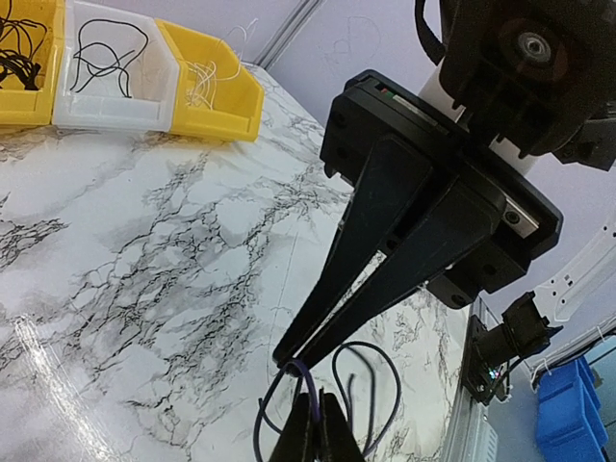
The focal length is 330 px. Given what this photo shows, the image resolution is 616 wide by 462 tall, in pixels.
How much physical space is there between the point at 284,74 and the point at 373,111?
0.723 meters

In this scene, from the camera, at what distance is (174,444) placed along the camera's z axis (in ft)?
0.509

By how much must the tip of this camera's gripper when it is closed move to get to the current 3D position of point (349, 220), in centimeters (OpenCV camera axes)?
(1.0, -5.8, 0.2)

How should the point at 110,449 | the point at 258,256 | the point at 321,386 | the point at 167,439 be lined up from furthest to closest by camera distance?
1. the point at 258,256
2. the point at 321,386
3. the point at 167,439
4. the point at 110,449

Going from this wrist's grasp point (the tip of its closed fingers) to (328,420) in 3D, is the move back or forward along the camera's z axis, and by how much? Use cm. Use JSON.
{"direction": "back", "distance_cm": 1.9}

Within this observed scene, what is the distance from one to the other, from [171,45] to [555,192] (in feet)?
2.247

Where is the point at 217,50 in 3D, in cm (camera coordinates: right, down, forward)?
(-13.9, -26.8, 40.0)

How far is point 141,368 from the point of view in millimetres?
173

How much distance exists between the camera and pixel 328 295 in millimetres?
92

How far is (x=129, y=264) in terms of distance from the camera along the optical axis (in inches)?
8.34

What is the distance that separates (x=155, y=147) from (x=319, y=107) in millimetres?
489

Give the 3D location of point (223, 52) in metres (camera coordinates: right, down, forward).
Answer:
(-0.127, -0.259, 0.394)

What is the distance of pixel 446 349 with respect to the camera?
1.378 ft

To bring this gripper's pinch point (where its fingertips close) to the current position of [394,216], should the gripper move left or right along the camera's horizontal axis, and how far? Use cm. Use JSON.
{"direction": "right", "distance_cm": 2.3}

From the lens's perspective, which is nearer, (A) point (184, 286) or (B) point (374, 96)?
(B) point (374, 96)

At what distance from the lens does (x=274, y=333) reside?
10.28 inches

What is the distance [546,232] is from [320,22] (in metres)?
0.748

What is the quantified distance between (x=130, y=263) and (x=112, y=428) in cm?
11.8

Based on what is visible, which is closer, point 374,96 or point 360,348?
point 374,96

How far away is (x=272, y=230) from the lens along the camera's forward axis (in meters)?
0.343

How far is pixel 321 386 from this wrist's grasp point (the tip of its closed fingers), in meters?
0.177

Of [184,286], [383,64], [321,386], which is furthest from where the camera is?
[383,64]

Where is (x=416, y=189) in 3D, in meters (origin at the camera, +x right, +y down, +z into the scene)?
(0.031, -0.015, 0.095)

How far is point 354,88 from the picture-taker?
0.108m

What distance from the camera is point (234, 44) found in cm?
61.4

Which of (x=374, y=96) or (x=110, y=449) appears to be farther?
(x=110, y=449)

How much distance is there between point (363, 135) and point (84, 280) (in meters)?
0.196
